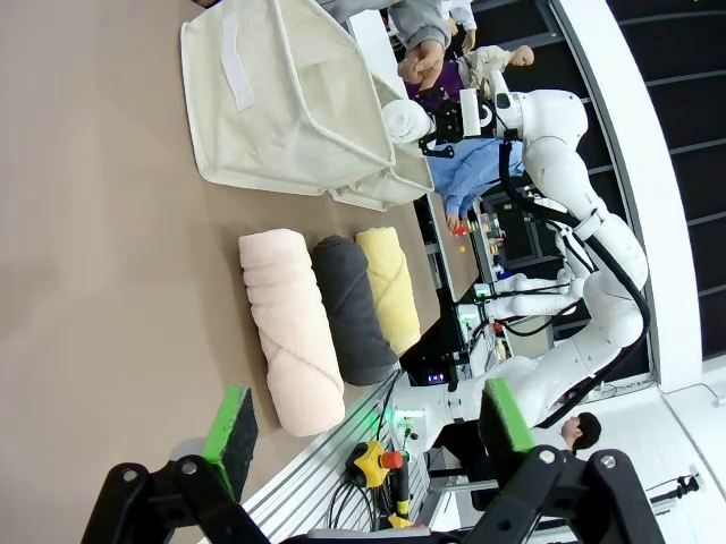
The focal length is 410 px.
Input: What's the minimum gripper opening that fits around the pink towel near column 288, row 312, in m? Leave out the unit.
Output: 0.075
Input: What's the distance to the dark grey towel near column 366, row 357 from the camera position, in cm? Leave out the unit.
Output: 53.9
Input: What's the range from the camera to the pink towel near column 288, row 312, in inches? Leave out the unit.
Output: 15.8
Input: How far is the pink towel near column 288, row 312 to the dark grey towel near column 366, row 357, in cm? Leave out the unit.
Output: 17.5
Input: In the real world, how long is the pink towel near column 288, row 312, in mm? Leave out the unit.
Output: 212
